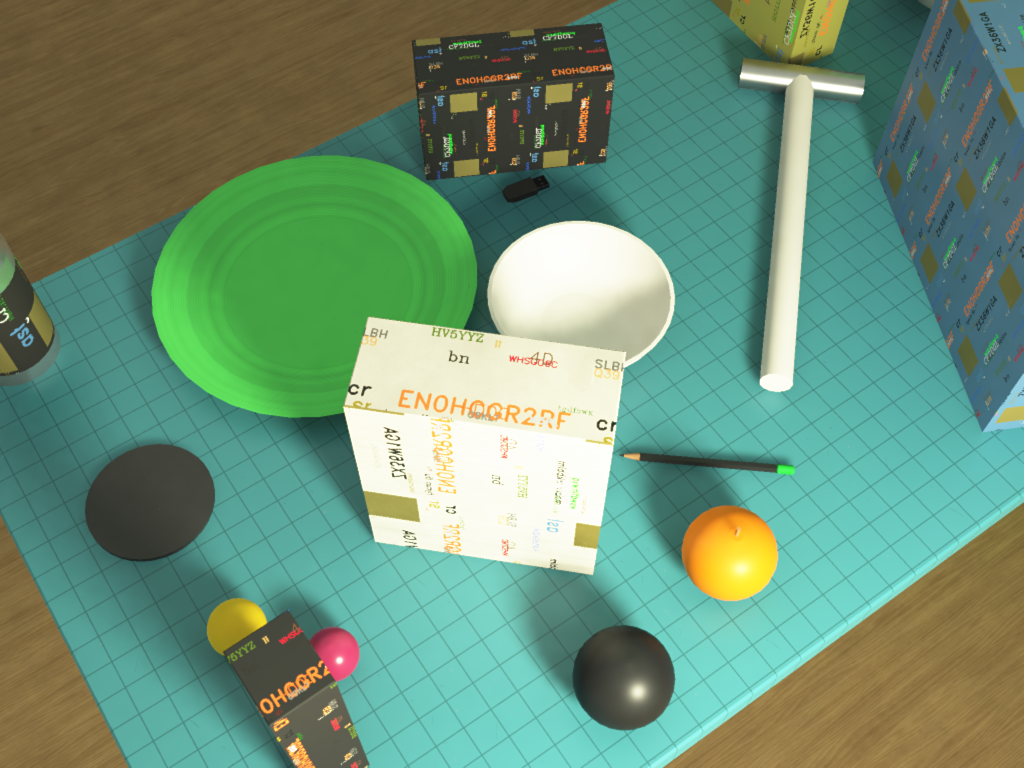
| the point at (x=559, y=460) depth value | 705 mm |
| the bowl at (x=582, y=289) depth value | 970 mm |
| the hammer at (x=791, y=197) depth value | 995 mm |
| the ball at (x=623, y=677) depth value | 740 mm |
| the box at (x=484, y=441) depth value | 700 mm |
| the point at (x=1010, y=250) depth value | 830 mm |
